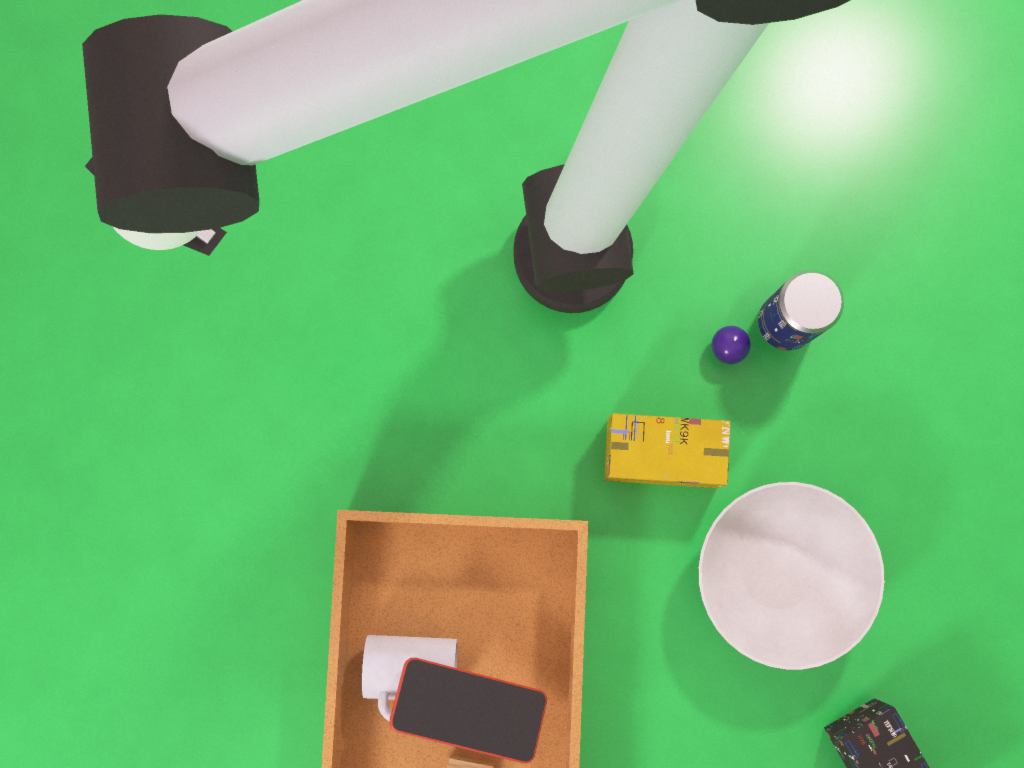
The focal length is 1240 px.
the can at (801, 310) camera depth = 1.26 meters
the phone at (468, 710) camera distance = 1.26 meters
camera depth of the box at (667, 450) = 1.30 meters
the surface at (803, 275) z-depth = 1.27 meters
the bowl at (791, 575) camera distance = 1.35 meters
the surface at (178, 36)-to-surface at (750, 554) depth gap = 0.59 meters
